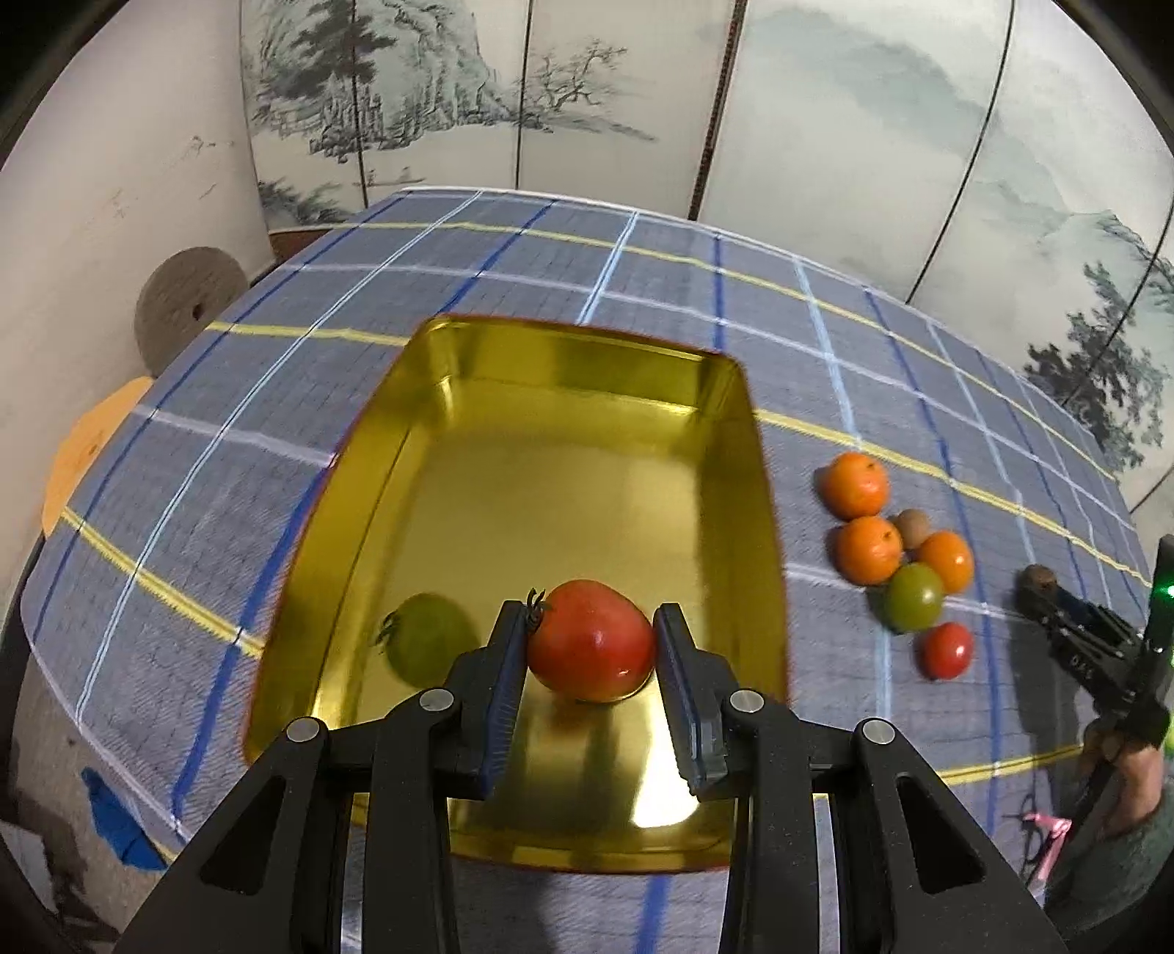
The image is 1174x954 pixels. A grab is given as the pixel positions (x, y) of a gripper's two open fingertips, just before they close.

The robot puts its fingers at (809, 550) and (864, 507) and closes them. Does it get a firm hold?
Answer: No

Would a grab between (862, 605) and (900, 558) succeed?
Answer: Yes

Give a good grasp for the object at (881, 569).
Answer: [[831, 523], [927, 635]]

